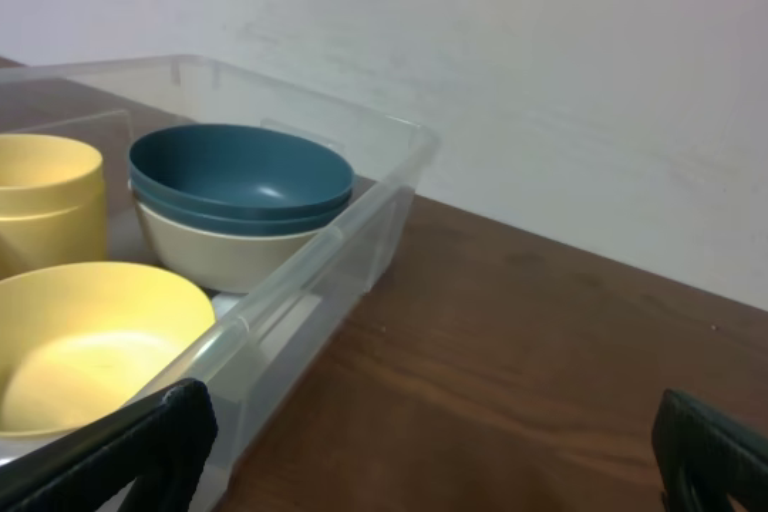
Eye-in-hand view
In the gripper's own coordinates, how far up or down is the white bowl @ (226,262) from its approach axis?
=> down: 7 centimetres
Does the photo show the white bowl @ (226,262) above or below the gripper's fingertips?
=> above
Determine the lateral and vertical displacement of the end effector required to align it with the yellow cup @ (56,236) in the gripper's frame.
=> left: 21 centimetres, then down: 3 centimetres
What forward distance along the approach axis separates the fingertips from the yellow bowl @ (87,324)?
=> around 15 centimetres
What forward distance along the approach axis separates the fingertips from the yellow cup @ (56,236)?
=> around 17 centimetres
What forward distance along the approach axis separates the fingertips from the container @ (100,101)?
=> around 30 centimetres
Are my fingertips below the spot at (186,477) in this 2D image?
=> no
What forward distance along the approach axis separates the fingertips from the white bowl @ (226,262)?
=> around 22 centimetres
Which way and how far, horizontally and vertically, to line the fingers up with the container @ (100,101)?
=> left: 26 centimetres, then up: 3 centimetres
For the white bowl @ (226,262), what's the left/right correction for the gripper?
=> left: 14 centimetres
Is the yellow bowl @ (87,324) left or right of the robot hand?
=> left
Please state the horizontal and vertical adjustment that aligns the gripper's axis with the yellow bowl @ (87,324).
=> left: 20 centimetres, then down: 7 centimetres
